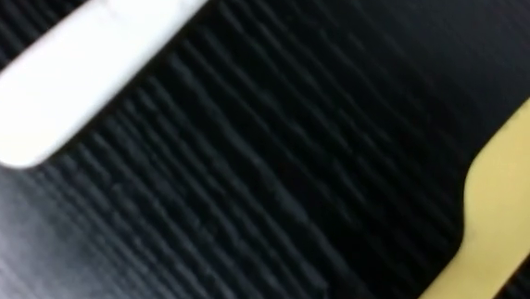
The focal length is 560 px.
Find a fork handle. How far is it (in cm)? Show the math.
Location: (94, 51)
Endpoints: (86, 2), (144, 66)
Size in the image = sqrt((144 - 86)**2 + (66 - 2)**2) = 86 px
Physical size ~ 2.1 cm
Depth = focal length * physical size / size in the image = 560 * 2.1 / 86 = 13.7 cm
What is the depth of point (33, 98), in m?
0.15
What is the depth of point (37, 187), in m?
0.15
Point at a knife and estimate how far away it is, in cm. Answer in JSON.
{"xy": [484, 227], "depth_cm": 14.2}
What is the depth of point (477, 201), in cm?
14.2
